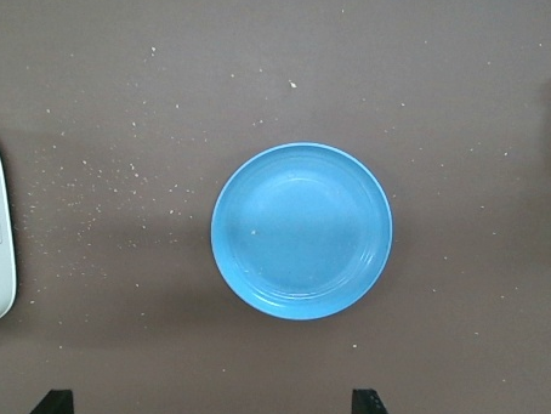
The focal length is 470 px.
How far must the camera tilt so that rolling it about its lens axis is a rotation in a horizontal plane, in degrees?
9
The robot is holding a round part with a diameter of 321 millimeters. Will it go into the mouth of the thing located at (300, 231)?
No.
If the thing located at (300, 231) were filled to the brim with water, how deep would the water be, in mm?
17
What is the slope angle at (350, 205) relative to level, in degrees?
10
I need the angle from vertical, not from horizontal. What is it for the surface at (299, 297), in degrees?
66
